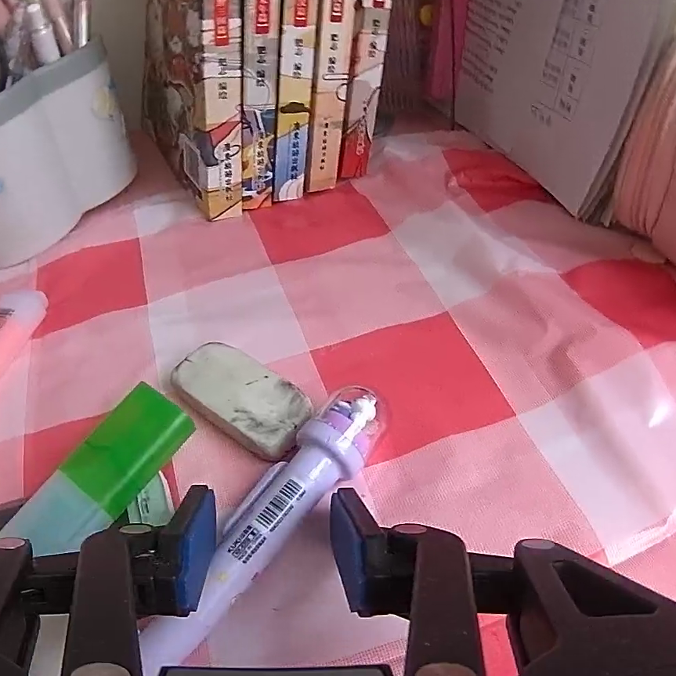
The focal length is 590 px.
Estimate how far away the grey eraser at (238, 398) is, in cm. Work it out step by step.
Physical size ≈ 2.7 cm
Edge pixels: (218, 429), (262, 363)
Size in the image = √((262 − 218)² + (429 − 363)²) = 79 px
Depth = focal length × physical size / size in the image = 590 × 2.7 / 79 = 20.2 cm
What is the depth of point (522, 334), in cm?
19.7
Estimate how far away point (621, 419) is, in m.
0.17
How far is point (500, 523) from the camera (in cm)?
15.3
